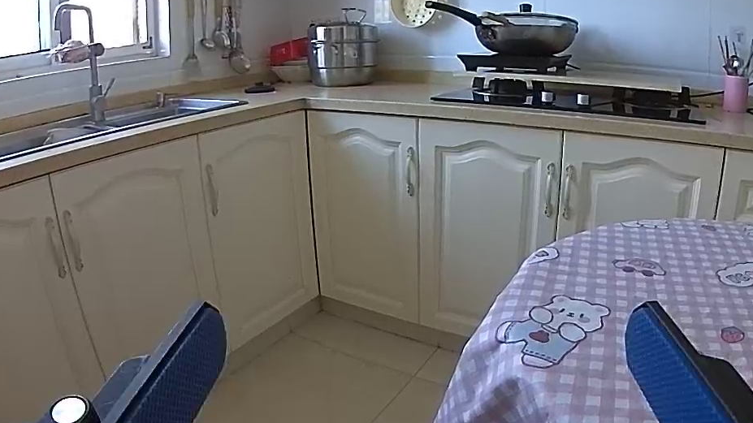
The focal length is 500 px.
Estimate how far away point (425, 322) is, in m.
1.526
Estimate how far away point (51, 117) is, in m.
1.242
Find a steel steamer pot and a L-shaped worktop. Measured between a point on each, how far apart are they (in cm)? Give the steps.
Steel steamer pot: at (343, 52), depth ≈ 179.4 cm
L-shaped worktop: at (361, 101), depth ≈ 144.3 cm
Offset in the image plane ≈ 25.5 cm
Depth offset = 179.4 − 144.3 = 35.1 cm
Total distance = √(offset in the image plane² + depth offset²) = √(25.5² + 35.1²) = 43.4 cm
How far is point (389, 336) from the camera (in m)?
1.607
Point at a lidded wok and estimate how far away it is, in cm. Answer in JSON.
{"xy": [525, 32], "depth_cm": 139.0}
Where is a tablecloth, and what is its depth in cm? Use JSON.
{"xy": [587, 369], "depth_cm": 39.1}
